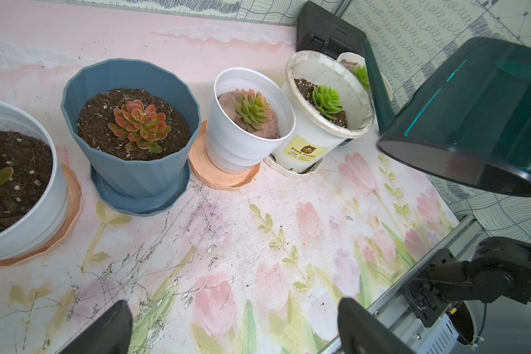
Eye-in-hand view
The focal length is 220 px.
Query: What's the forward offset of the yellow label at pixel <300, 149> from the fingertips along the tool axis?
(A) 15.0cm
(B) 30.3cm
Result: B
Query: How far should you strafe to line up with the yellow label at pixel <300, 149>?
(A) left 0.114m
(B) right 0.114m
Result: B
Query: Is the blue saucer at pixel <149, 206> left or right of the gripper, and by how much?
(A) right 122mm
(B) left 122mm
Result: B
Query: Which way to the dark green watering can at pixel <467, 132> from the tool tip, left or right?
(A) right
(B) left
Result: A
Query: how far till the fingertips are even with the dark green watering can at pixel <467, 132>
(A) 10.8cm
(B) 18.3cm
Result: B
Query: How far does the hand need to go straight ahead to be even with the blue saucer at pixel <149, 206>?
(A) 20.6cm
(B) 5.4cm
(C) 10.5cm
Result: A
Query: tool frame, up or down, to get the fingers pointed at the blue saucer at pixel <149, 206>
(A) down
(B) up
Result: A
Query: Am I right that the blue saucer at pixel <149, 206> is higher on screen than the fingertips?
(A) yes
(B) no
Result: A
